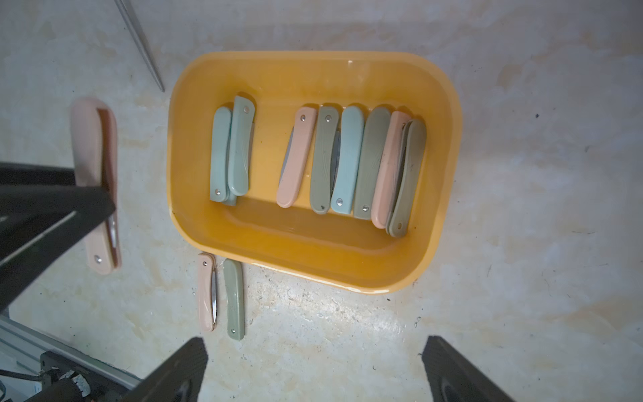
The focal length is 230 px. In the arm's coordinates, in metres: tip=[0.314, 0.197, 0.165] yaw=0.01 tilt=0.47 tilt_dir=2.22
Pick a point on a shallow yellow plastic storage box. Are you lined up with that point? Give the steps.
Shallow yellow plastic storage box: pixel (331, 249)
Going straight down, the gripper lands at: (358, 248)
Offset right in the image ≈ -0.027 m
Offset up in the image ≈ -0.002 m
Image right, in the arm's axes = (cos(yaw), sin(yaw)) = (cos(0.01), sin(0.01)) = (1.000, 0.010)
Image up, in the arm's axes = (-sin(yaw), cos(yaw)) = (-0.010, 1.000)
Move = offset right · image right + offset up · image up = -0.027 · (1.000, 0.010) + (-0.002) · (-0.010, 1.000) = (-0.027, -0.002) m
Goal = tip + move = (0.314, 0.197) + (-0.027, -0.002) = (0.287, 0.195) m
Length of the move = √((-0.027)² + (-0.002)²) = 0.027 m
Lined up (within 0.02 m)? 0.027 ≥ 0.02, so no
